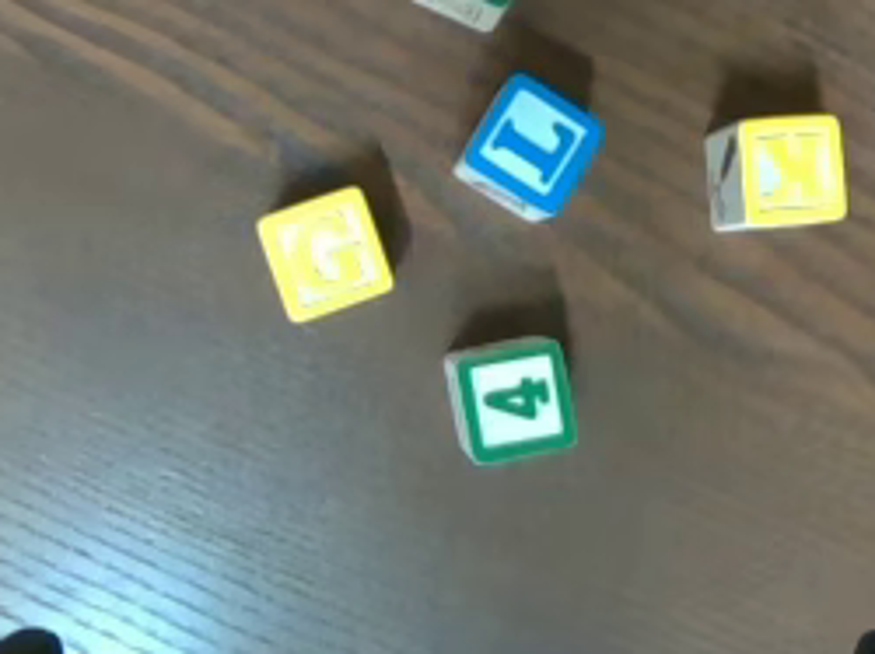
Would the yellow block go between two walls 20 millimetres apart? True or false? Answer: false
Could you estimate how far the yellow block is from the camera? (Unit: millimetres) Tell me briefly. Answer: Depth: 311 millimetres.
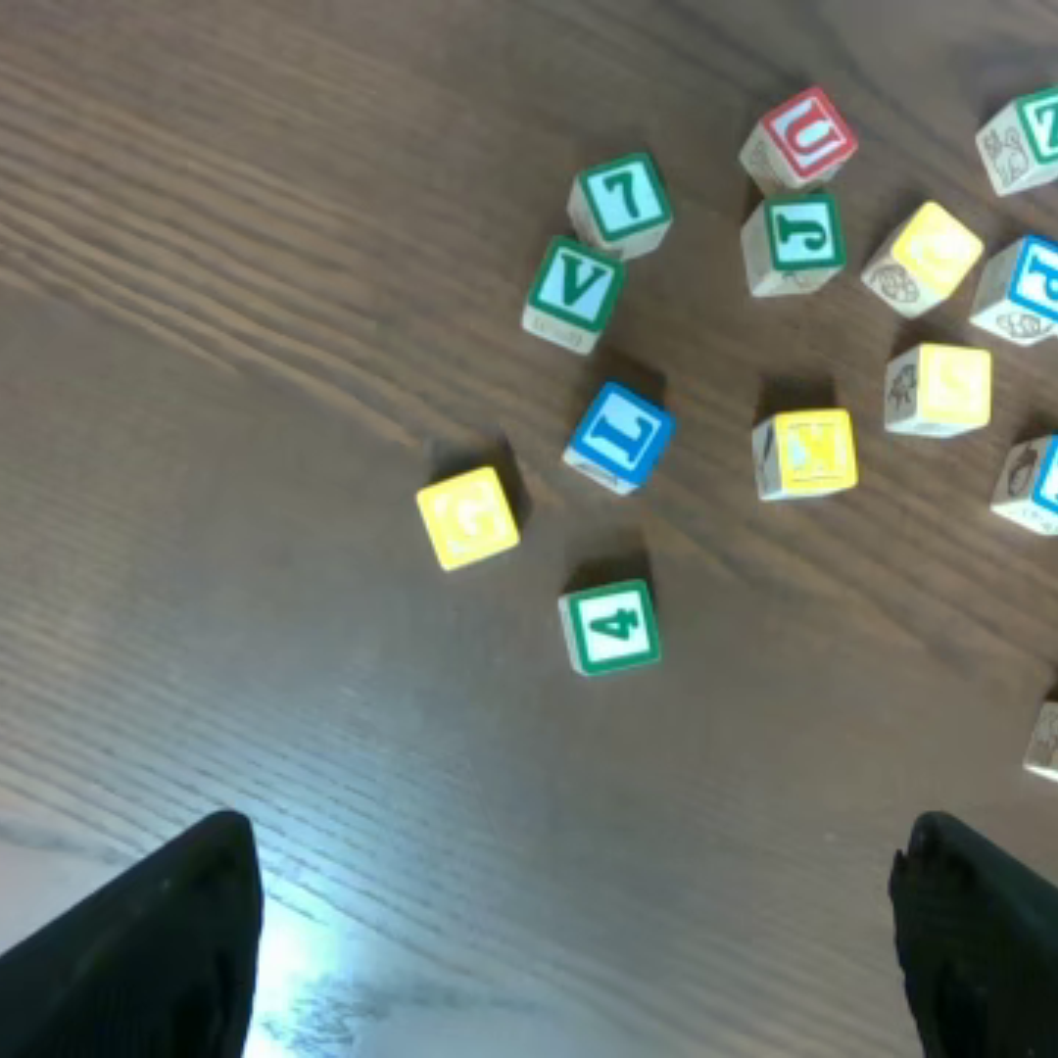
Would the plain yellow cube go between two walls 23 millimetres apart? True or false? Answer: false
Could you estimate how far the plain yellow cube is from the camera? (Unit: millimetres) Tell me briefly. Answer: Depth: 364 millimetres.
